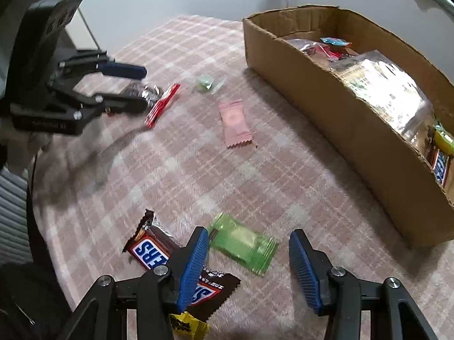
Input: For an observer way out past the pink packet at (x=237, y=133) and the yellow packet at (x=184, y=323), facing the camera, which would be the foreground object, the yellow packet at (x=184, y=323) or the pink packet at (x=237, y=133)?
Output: The pink packet.
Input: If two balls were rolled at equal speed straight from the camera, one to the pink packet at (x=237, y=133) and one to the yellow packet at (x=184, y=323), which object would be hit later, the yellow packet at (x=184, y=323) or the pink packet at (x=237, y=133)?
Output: The pink packet.
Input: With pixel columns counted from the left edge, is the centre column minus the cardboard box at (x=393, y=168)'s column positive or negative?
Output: Negative.
